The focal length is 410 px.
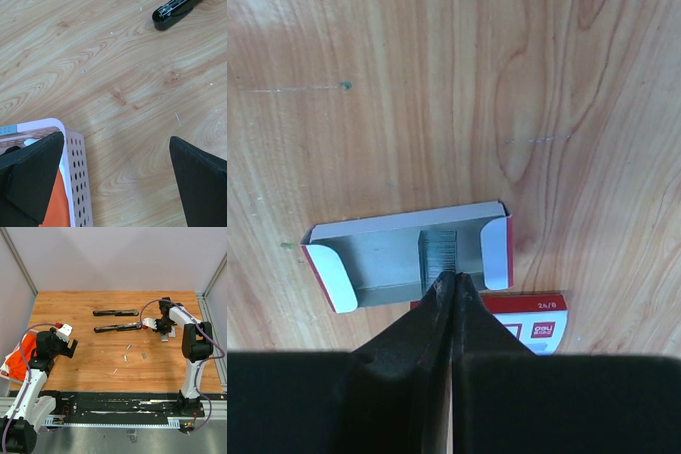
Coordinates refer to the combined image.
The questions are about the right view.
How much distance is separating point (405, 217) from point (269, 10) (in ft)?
0.236

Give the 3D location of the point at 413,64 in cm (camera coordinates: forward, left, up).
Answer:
(11.2, 1.1, 4.4)

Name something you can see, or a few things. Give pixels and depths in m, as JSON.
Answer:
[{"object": "open cardboard tray", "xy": [366, 256], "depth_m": 0.151}, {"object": "worktop", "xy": [644, 104], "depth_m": 0.125}, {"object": "white box sleeve", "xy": [531, 325], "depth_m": 0.179}]

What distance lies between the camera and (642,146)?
0.443 ft

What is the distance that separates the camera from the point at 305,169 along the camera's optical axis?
131mm

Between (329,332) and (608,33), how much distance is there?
16.3 centimetres

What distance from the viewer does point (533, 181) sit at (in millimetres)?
141

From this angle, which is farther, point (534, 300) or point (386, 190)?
point (534, 300)

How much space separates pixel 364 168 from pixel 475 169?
3.6cm

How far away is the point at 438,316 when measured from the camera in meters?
0.100

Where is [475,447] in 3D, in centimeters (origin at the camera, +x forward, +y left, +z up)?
(2.9, -0.2, -1.6)

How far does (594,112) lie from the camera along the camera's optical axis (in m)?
0.125

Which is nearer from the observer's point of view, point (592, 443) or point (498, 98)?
point (592, 443)

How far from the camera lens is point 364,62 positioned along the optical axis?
110 mm

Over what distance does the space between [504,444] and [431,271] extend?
4.75 inches

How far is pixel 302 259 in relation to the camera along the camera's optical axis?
0.157m

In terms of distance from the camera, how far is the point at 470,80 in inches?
4.55

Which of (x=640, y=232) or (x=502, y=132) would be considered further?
(x=640, y=232)
